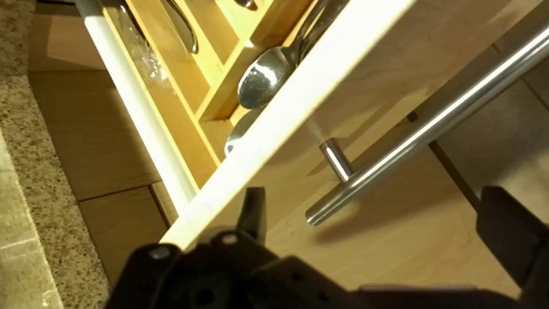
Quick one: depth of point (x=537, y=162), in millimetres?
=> 788
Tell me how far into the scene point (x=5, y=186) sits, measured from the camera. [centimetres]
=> 38.8
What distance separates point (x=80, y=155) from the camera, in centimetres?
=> 42.9
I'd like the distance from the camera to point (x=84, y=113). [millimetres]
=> 461
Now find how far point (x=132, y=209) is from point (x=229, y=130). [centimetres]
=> 16.9
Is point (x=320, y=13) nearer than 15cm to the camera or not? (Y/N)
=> N
